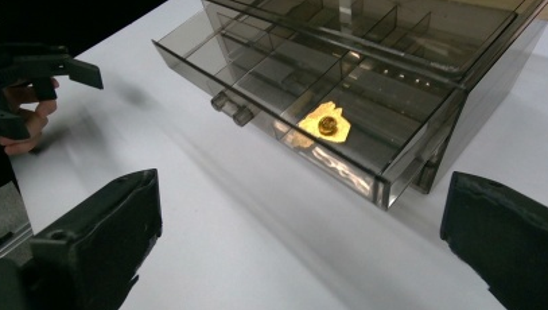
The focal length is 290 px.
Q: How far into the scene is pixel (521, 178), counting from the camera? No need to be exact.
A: 21 centimetres.
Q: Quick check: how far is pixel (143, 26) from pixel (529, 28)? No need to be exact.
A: 52 centimetres.
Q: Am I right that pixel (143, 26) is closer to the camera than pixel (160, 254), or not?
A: No.
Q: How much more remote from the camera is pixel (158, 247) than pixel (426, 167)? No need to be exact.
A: 5 centimetres.
